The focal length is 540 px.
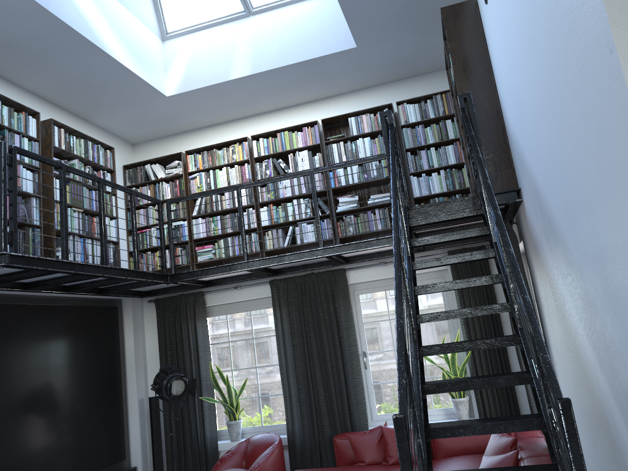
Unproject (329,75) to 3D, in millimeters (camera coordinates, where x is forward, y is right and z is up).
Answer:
(6215, 172, 1578)

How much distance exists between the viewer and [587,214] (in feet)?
7.27

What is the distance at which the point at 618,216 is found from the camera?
5.95ft

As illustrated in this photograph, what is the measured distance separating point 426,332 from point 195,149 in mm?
3572

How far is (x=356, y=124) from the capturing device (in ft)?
20.8

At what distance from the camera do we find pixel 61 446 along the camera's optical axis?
17.6 feet

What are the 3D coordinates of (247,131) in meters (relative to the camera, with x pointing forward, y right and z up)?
(7.01, -0.86, 1.06)

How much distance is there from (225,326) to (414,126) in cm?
334

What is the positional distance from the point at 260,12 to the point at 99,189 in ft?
8.69

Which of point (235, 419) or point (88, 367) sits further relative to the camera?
point (235, 419)

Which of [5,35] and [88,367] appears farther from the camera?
[88,367]

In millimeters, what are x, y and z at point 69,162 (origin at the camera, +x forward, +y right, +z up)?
(5796, -2607, 549)

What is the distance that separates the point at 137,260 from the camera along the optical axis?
5.38 m

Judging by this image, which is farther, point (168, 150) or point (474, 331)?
point (168, 150)

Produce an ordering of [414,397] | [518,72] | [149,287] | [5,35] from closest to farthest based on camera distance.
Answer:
1. [414,397]
2. [518,72]
3. [5,35]
4. [149,287]

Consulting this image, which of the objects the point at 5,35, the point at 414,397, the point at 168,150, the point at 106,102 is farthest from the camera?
the point at 168,150

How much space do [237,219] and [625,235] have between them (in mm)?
5142

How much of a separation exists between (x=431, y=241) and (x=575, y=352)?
1135 millimetres

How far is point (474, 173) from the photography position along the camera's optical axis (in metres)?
4.08

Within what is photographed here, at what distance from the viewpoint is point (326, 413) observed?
19.7 feet

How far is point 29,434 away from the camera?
5.02m

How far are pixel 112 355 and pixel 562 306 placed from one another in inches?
201

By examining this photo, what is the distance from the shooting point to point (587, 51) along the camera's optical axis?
1.81 m
